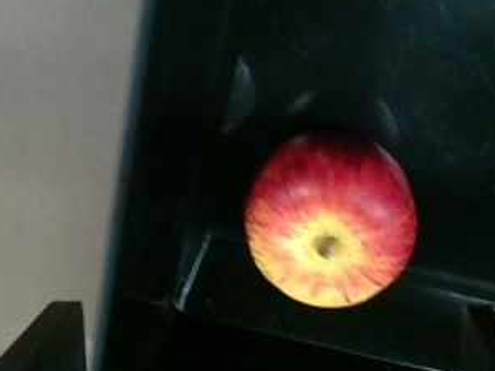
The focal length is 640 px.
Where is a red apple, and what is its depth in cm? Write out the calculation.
Pixel: (331, 221)
Opposite edges: (330, 133), (330, 307)
Apparent span = 307 − 133 = 174 px
True span ≈ 7.3 cm
Distance from the camera = focal length × true span ÷ apparent span = 640 × 7.3 ÷ 174 = 26.9 cm
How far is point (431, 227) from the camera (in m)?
0.33
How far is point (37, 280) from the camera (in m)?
0.35
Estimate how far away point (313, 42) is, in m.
0.30
